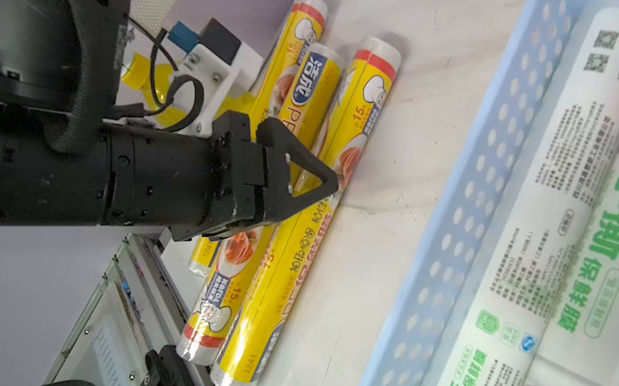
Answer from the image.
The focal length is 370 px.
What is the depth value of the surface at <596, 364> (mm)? 147
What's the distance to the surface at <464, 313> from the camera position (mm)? 194
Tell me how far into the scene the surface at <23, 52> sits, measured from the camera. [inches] 7.2
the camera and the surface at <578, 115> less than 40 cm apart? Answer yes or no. Yes
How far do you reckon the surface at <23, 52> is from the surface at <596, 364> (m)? 0.282
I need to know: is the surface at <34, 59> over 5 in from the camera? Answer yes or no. Yes
